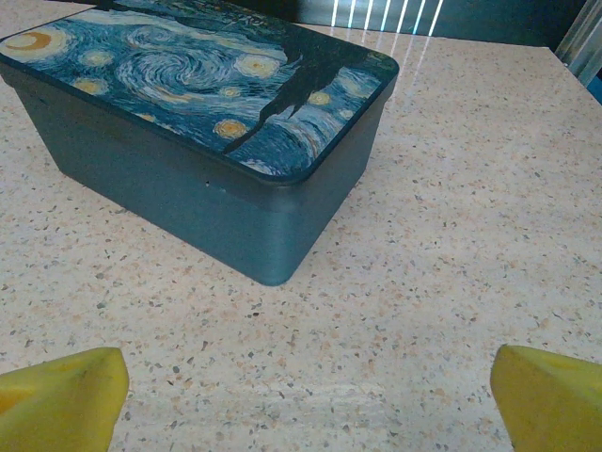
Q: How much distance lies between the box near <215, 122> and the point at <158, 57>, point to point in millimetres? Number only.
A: 61
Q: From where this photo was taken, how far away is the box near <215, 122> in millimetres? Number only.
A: 152
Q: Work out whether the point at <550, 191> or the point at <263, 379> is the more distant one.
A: point at <550, 191>
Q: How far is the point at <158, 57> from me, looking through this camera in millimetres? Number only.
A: 180
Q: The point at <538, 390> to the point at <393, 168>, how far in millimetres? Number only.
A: 201
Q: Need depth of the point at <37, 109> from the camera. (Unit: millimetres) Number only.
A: 183
